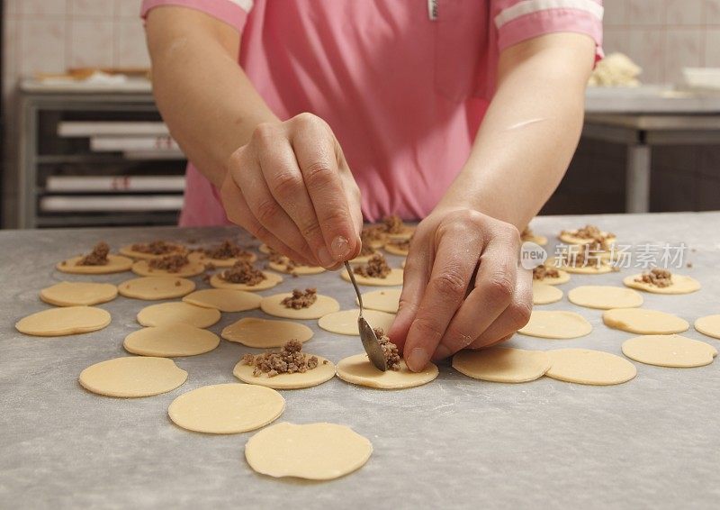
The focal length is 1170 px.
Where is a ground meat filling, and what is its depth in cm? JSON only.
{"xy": [282, 360], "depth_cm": 91.2}
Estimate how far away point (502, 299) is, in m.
0.906
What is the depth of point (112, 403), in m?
0.851
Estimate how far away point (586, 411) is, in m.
0.844
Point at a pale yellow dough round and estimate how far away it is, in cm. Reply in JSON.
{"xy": [307, 450], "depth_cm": 78.6}
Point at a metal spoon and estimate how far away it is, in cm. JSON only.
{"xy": [367, 332], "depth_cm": 91.7}
